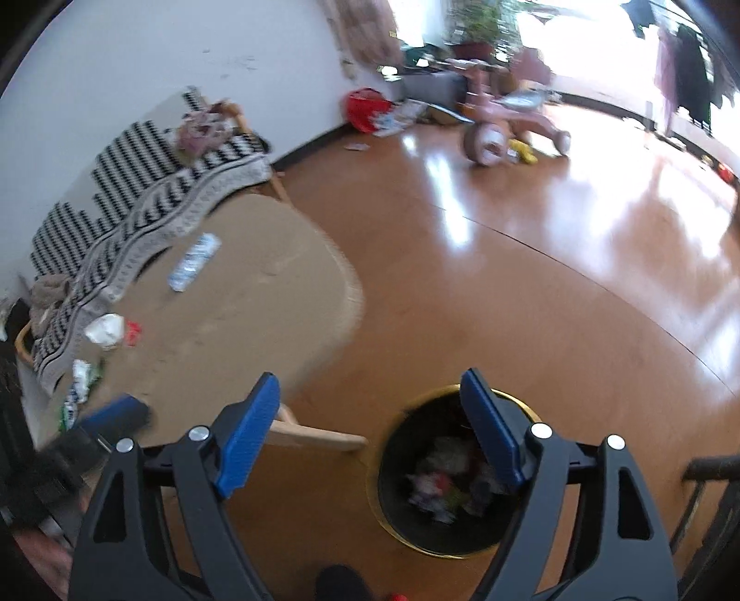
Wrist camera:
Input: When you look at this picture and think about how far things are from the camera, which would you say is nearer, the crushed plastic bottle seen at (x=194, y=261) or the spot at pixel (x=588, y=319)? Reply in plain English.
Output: The crushed plastic bottle seen at (x=194, y=261).
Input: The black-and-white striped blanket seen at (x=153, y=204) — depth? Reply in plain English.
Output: Maybe 34.0 inches.
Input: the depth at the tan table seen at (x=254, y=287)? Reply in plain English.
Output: About 13.3 inches.
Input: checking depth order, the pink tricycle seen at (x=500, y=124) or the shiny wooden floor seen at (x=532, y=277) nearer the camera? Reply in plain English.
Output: The shiny wooden floor, I think.
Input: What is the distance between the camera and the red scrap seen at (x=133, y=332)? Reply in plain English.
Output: Roughly 15.0 inches from the viewpoint.
